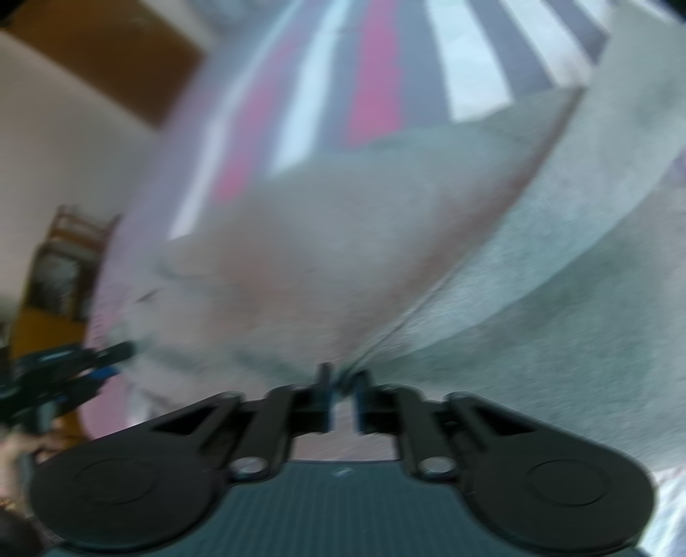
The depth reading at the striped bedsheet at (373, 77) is 291 mm.
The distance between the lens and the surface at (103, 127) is 1525 mm.
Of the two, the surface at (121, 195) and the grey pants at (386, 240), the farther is the surface at (121, 195).
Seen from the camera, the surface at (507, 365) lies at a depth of 138 mm.
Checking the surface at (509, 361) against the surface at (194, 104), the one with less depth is the surface at (509, 361).
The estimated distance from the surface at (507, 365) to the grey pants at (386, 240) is 97 mm.
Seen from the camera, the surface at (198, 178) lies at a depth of 426 mm.
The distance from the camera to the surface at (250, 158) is 361 mm.
